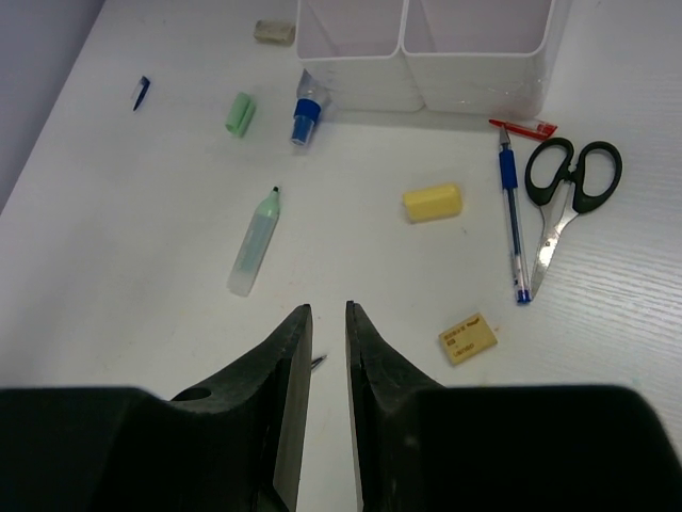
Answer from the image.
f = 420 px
forward reach from the jaw tips to the scissors located at column 570, row 192: 13.6 centimeters.
the scissors located at column 570, row 192 left-right relation to gripper: Right.
